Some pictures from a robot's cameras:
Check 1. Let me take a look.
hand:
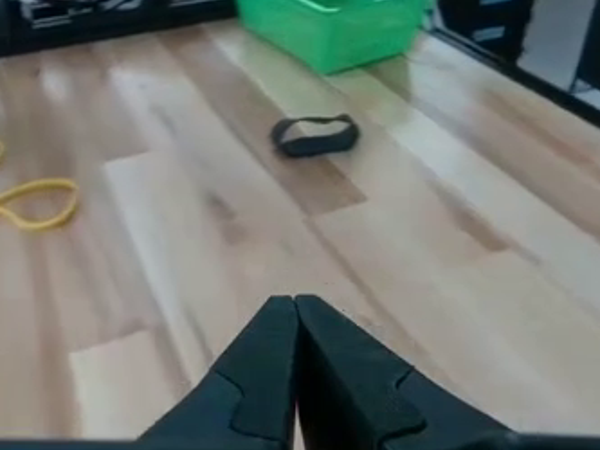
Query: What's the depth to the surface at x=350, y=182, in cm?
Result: 35.0
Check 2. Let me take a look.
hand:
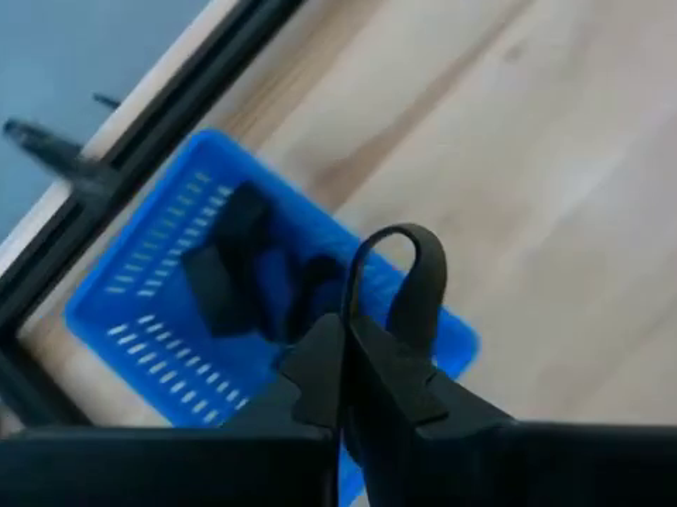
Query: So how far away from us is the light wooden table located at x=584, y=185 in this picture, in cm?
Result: 24.0
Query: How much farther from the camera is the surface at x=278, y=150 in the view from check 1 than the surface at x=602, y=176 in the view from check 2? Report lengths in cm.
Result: 13.5
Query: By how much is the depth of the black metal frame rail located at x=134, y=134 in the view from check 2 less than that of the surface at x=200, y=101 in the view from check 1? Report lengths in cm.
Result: 17.7
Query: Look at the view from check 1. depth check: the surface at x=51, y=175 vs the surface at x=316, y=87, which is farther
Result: surface at x=316, y=87
